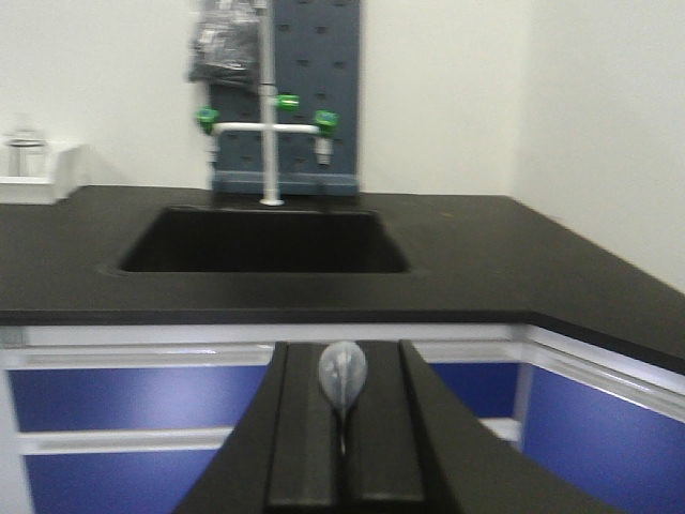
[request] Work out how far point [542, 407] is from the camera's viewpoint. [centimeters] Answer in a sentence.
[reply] Along the camera's viewing axis, point [542, 407] is 83.6 centimeters out.
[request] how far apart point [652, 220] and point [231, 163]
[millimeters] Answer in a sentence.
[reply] The segment joining point [652, 220] and point [231, 163] has a length of 954 millimeters.
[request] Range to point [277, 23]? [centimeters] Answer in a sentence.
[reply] Point [277, 23] lies at roughly 128.1 centimeters from the camera.
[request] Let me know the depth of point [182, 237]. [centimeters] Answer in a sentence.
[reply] From the viewpoint of this photo, point [182, 237] is 119.8 centimeters away.
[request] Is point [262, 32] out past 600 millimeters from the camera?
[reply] Yes
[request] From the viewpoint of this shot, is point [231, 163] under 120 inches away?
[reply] Yes
